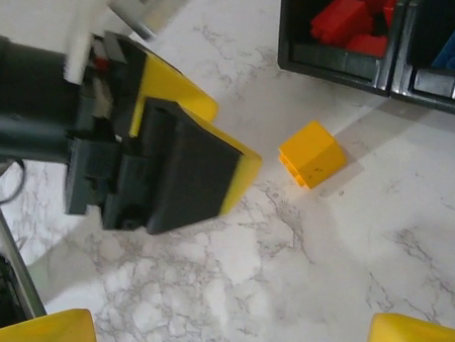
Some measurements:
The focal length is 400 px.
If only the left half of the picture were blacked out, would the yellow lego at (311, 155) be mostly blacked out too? No.
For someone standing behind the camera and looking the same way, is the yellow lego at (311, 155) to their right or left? Right.
